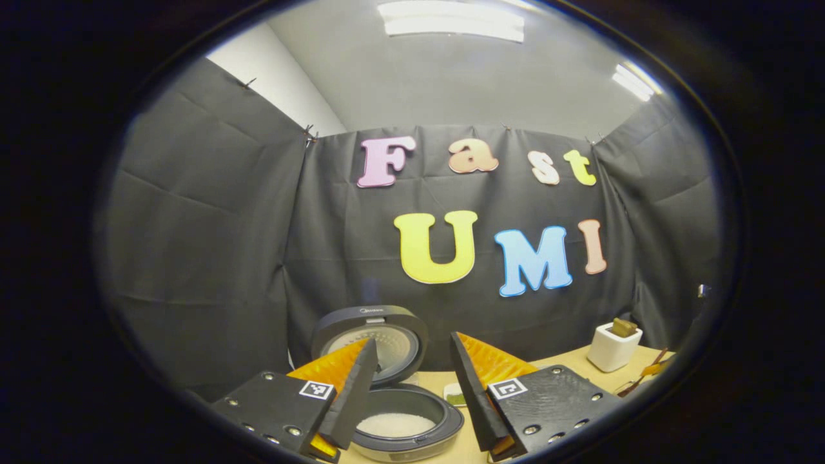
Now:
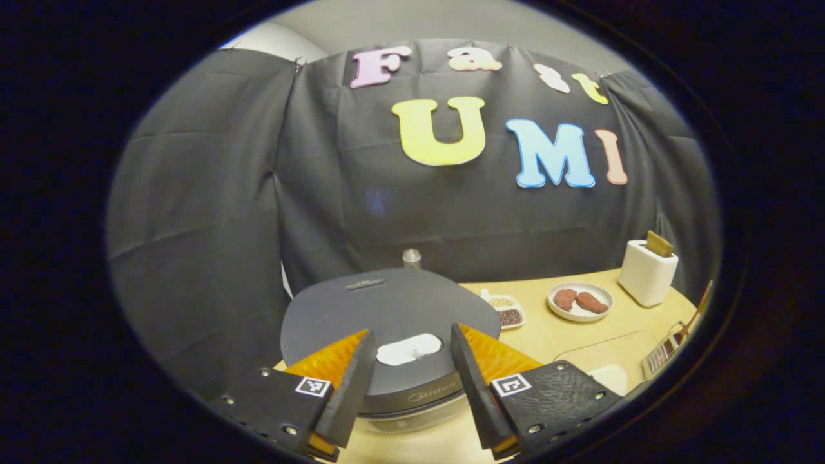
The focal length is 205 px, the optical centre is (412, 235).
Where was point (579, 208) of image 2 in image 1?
[555, 305]
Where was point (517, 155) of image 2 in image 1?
[502, 268]
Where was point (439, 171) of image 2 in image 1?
[432, 287]
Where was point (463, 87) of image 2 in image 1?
[460, 196]
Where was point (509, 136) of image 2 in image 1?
[496, 250]
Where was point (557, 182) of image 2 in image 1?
[536, 287]
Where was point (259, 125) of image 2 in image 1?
[270, 214]
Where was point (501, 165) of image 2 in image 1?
[487, 278]
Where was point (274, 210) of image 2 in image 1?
[284, 302]
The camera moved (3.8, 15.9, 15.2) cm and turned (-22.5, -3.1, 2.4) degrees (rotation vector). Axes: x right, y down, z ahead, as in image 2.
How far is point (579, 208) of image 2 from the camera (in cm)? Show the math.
Same point in image 1: (555, 305)
Lens distortion: too large to triangulate
Estimated depth ≈ 62.7 cm
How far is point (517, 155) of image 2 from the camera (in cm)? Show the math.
Same point in image 1: (502, 268)
Lens distortion: too large to triangulate
Estimated depth ≈ 64.0 cm
